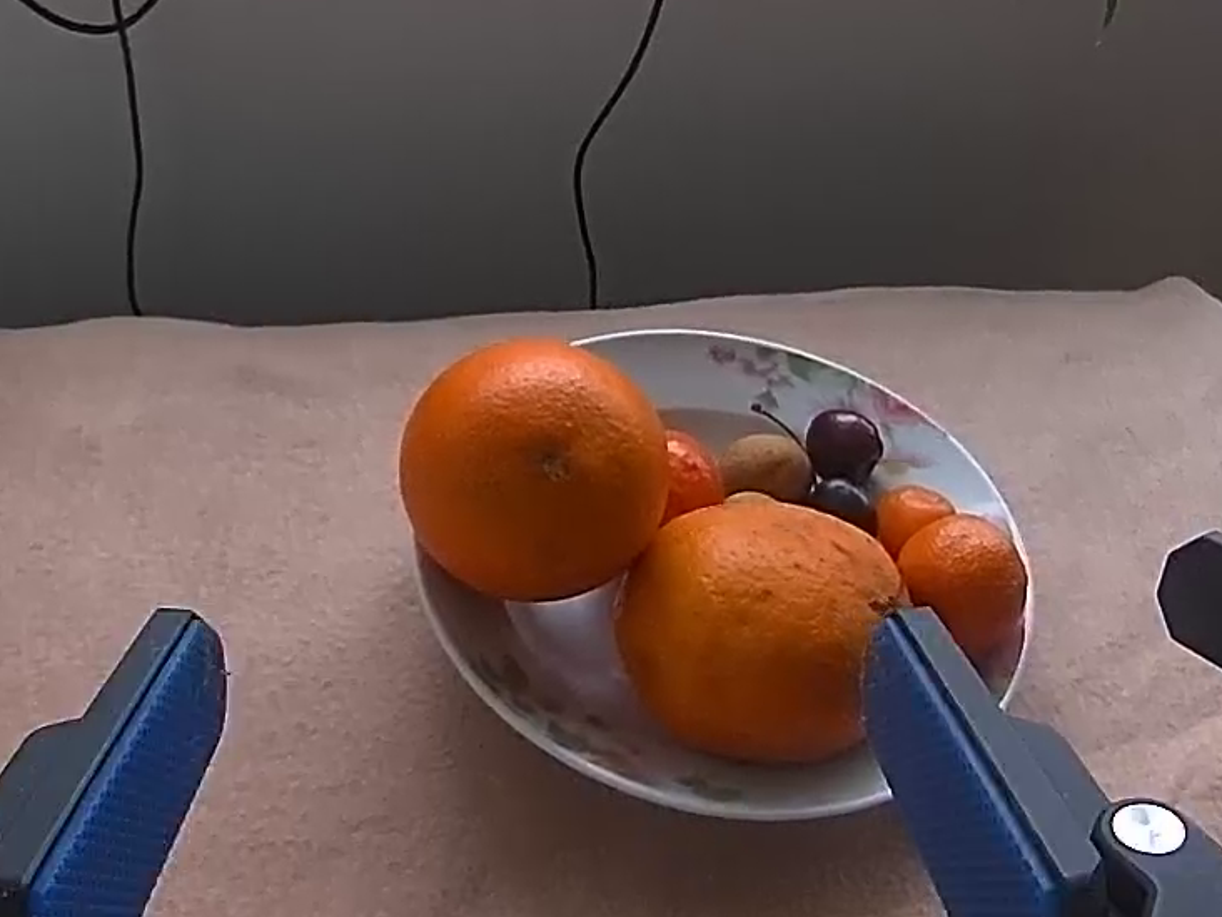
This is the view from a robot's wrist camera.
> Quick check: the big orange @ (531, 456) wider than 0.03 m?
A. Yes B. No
A.
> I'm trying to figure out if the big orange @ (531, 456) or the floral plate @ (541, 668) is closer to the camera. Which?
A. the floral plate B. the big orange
B.
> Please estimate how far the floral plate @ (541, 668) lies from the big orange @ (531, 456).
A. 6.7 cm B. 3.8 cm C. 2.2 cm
A.
